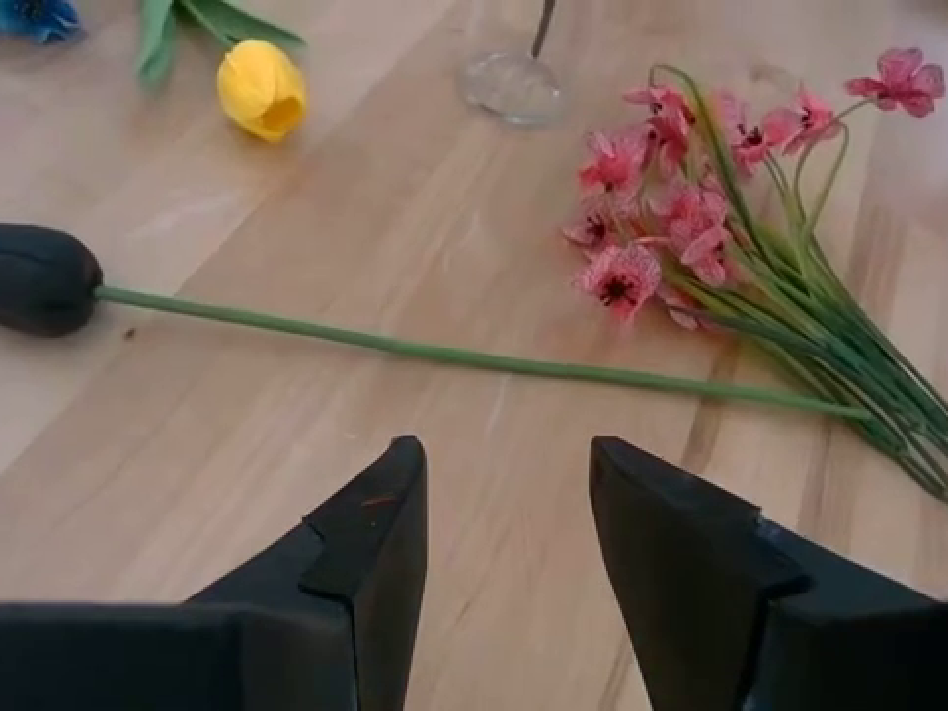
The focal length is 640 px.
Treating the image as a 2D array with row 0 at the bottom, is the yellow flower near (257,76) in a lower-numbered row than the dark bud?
no
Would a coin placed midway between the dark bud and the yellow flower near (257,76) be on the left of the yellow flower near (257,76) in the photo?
yes
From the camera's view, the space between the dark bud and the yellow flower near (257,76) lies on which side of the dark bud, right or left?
right
